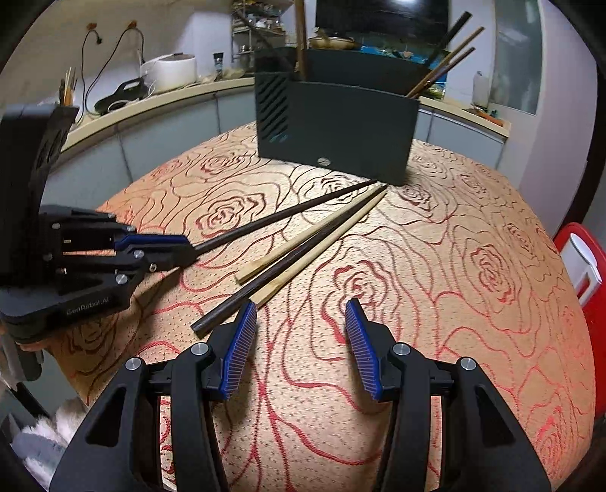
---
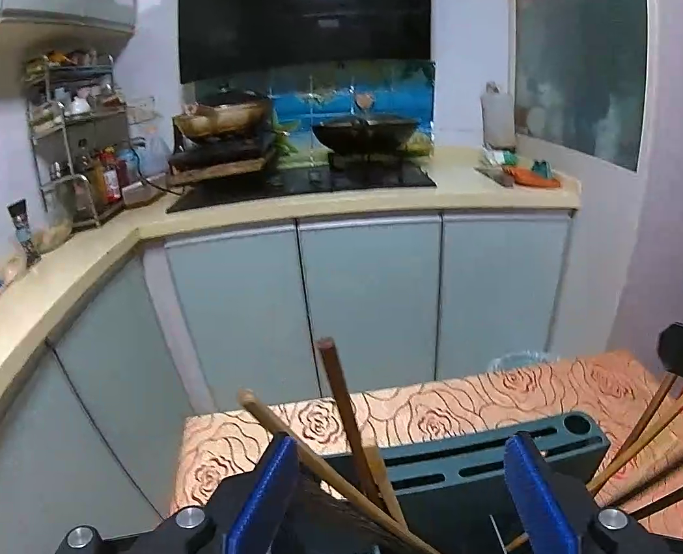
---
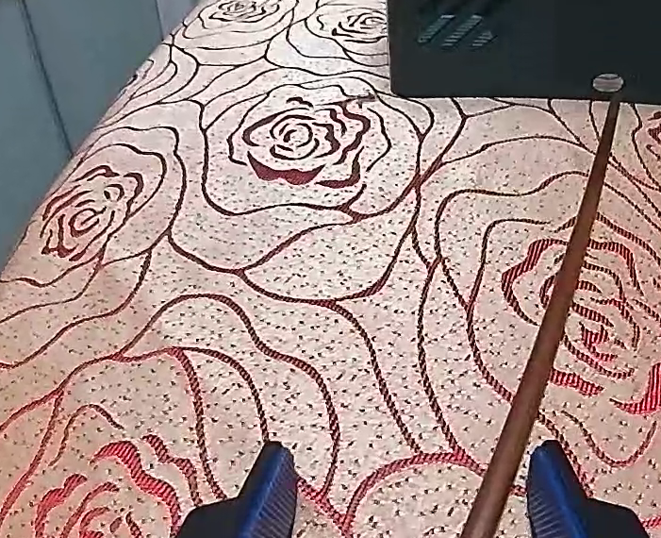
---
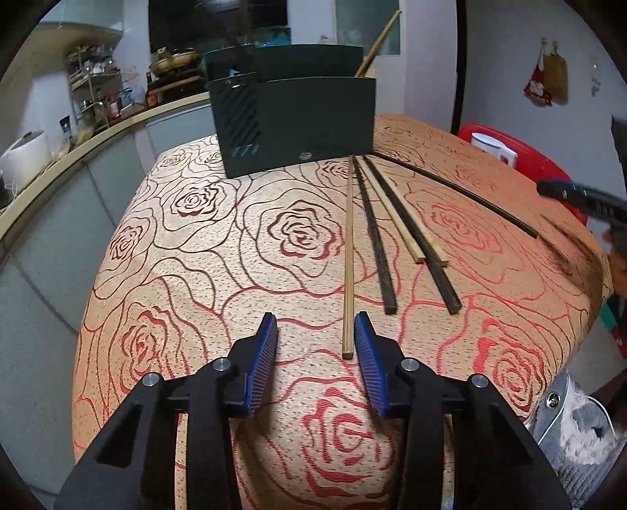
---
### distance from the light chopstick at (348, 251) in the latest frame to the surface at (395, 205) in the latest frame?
3.2 in

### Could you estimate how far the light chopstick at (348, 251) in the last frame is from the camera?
6.8 in

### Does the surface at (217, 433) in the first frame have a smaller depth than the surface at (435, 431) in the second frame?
Yes

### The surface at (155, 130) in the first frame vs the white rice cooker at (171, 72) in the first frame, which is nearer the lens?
The surface at (155, 130) in the first frame

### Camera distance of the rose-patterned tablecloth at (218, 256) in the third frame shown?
7.5 in

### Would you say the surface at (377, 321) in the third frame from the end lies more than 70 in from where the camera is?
No

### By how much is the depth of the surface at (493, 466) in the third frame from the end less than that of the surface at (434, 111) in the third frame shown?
2.1 in

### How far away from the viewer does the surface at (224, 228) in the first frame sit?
7.8 in

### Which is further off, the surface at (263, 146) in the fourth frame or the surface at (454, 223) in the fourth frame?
The surface at (263, 146) in the fourth frame

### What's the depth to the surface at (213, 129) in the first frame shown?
31.8 in

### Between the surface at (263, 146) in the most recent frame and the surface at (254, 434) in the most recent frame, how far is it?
11.2 in

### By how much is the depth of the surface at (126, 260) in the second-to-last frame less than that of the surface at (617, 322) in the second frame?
24.5 in

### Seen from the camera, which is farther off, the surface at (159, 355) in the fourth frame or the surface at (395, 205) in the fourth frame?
The surface at (395, 205) in the fourth frame

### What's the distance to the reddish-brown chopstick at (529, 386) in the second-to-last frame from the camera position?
5.4 in

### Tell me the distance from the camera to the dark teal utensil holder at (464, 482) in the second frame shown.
7.4 in

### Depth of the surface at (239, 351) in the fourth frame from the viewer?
3.3 in

